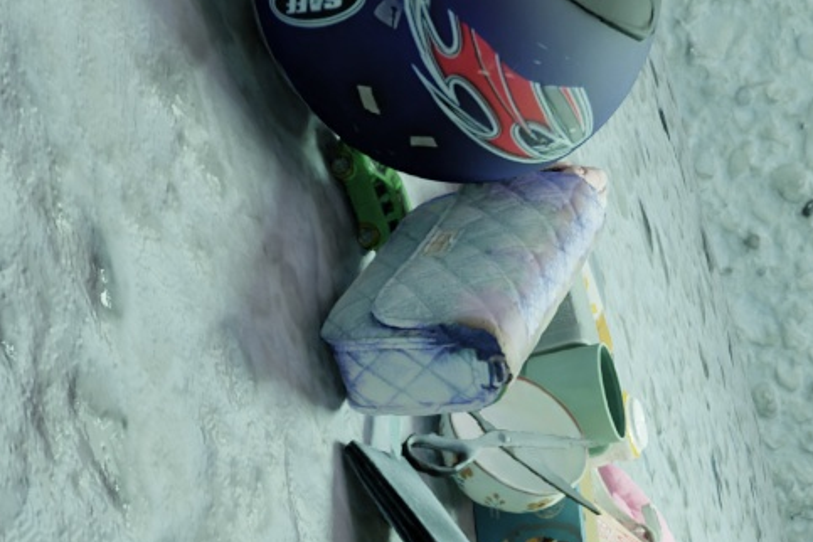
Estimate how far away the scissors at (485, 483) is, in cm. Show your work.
Opposite edges: (402, 449), (584, 472)
Actual size parallel to the image plane ≈ 12.9 cm
Size in the image = sqrt((584 - 402)^2 + (472 - 449)^2) = 183 px
Focal length ≈ 1540 px
Depth = focal length * actual size / size in the image = 1540 * 12.9 / 183 = 108.6 cm
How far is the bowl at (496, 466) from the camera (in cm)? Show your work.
Opposite edges: (449, 432), (578, 432)
Actual size parallel to the image plane ≈ 9.5 cm
Size in the image = 578 - 449 = 129 px
Depth = focal length * actual size / size in the image = 1540 * 9.5 / 129 = 113.4 cm
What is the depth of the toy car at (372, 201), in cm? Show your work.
Opposite edges: (332, 140), (377, 248)
Actual size parallel to the image plane ≈ 8.0 cm
Size in the image = sqrt((377 - 332)^2 + (248 - 140)^2) = 117 px
Depth = focal length * actual size / size in the image = 1540 * 8.0 / 117 = 105.3 cm
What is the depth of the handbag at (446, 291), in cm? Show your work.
Opposite edges: (566, 169), (369, 414)
Actual size parallel to the image plane ≈ 19.9 cm
Size in the image = sqrt((566 - 369)^2 + (414 - 169)^2) = 314 px
Depth = focal length * actual size / size in the image = 1540 * 19.9 / 314 = 97.6 cm
